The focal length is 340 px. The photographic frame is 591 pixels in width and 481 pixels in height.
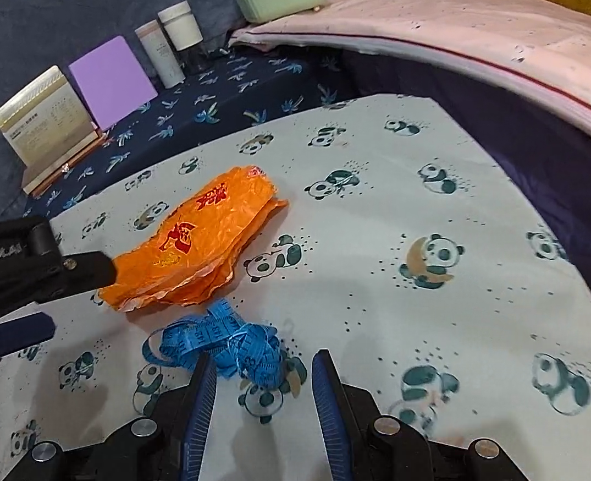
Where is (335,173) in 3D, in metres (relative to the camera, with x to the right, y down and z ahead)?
(0.030, -0.049, 0.245)

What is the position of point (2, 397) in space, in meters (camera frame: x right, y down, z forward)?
(-0.245, 0.125, 0.183)

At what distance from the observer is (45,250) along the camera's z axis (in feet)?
0.292

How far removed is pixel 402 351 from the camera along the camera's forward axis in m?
0.140

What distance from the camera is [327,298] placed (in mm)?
172

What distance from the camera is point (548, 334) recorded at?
0.398 ft

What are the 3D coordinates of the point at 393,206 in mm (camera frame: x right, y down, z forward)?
(61, -22, 205)

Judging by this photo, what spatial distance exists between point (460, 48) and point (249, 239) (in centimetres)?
31.0

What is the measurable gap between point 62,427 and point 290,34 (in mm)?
674

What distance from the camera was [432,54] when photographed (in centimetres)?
32.8

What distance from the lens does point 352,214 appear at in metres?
0.210

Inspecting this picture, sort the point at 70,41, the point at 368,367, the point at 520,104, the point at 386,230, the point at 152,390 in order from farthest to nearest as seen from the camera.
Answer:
the point at 70,41 > the point at 520,104 > the point at 386,230 > the point at 152,390 > the point at 368,367

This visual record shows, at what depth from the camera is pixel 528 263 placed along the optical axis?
0.151m

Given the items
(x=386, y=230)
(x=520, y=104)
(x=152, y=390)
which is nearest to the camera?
(x=152, y=390)

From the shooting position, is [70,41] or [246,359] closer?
[246,359]

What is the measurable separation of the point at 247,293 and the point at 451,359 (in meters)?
0.114

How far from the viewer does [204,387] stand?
96 millimetres

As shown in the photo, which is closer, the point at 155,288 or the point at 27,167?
the point at 155,288

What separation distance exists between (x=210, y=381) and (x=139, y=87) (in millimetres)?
826

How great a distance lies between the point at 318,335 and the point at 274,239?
76 mm

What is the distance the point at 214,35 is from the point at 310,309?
87.6 centimetres

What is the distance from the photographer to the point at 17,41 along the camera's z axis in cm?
51.1

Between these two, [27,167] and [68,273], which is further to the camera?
[27,167]
